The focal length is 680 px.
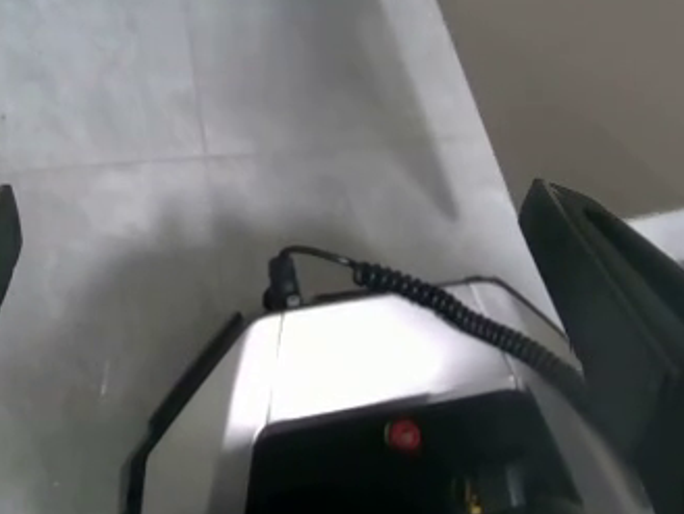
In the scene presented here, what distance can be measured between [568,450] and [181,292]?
0.429 metres

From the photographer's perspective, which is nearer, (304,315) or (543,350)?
(304,315)

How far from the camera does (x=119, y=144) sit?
77.1cm

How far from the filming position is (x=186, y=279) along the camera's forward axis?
0.787m

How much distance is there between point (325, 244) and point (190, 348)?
0.689ft

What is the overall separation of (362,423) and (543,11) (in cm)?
42.4

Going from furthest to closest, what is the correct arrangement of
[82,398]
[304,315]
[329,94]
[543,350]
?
1. [329,94]
2. [82,398]
3. [543,350]
4. [304,315]

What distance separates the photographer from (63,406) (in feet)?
2.383

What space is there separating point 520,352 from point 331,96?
1.346 feet

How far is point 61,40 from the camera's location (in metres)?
0.752

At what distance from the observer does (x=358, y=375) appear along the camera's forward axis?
0.578 meters

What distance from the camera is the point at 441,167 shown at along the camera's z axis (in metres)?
0.923

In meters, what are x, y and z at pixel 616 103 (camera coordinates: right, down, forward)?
(0.234, -0.134, 0.625)

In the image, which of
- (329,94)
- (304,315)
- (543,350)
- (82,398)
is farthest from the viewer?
(329,94)

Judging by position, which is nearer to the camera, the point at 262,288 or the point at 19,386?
the point at 19,386

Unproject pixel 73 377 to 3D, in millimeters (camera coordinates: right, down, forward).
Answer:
(-300, 137, 732)

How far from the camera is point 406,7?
3.015 feet

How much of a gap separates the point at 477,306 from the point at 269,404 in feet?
0.699

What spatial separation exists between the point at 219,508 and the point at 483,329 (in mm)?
274

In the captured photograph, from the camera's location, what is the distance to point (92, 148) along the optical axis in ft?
2.491

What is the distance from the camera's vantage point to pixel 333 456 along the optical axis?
22.39 inches

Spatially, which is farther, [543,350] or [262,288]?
[262,288]

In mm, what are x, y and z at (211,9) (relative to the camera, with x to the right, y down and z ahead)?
(-160, -308, 819)
